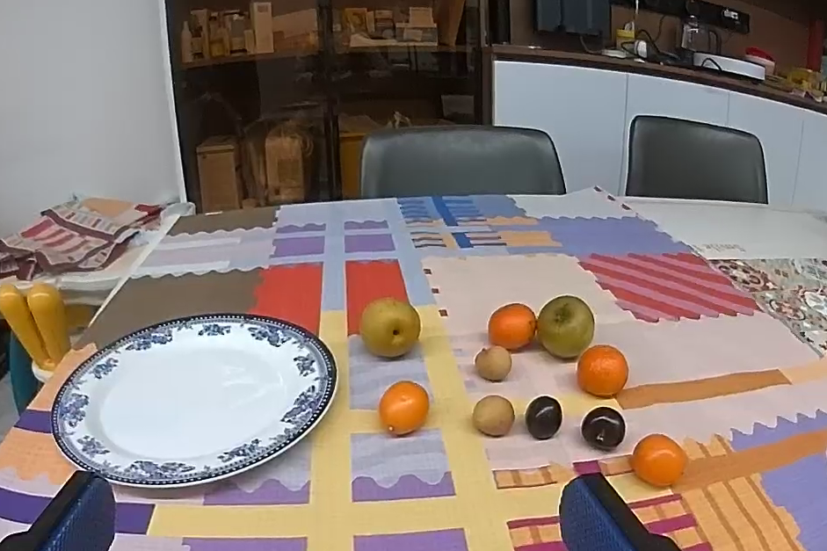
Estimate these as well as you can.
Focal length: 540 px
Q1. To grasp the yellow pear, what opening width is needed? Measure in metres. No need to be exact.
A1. 0.05 m.

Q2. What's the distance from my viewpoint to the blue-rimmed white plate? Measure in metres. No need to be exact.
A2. 0.33 m.

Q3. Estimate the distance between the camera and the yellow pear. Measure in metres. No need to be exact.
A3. 0.42 m.

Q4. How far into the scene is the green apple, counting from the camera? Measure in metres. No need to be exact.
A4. 0.40 m.

